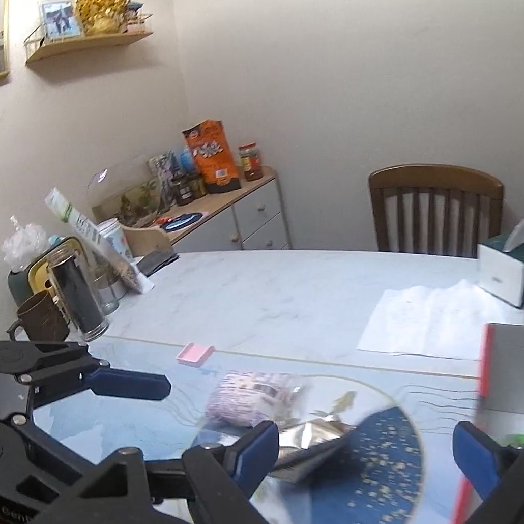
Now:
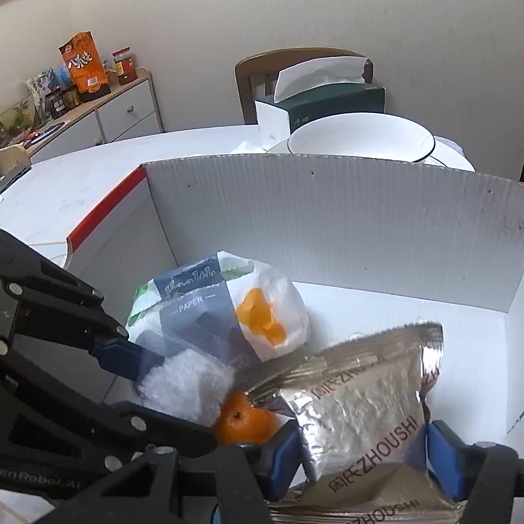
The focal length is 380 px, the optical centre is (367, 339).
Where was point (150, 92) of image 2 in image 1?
[277, 192]
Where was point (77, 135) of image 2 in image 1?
[215, 229]
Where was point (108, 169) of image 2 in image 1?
[302, 282]
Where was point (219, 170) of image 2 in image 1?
out of view
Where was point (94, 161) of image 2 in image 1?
[277, 268]
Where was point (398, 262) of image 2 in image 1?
out of view
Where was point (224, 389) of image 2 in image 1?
out of view
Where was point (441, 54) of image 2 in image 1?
out of view
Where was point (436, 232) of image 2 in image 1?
out of view
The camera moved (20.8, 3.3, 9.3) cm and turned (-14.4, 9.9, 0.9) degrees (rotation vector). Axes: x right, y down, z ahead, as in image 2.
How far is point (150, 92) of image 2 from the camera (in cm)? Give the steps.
In image 1: (277, 192)
Lens distortion: too large to triangulate
Depth ≈ 95.2 cm
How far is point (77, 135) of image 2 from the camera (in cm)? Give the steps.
In image 1: (215, 229)
Lens distortion: too large to triangulate
Depth ≈ 70.1 cm
